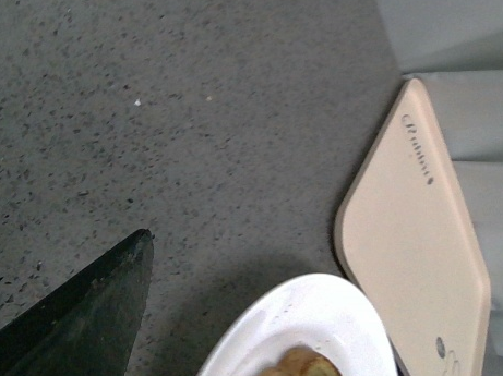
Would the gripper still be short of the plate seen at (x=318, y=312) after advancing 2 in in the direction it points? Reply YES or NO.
YES
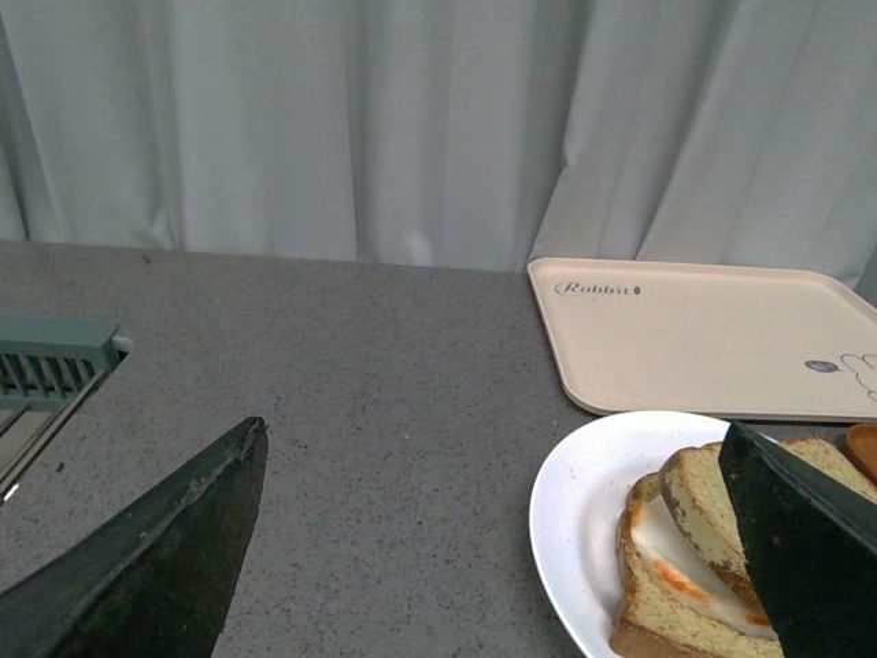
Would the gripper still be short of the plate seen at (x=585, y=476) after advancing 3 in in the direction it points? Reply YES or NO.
YES
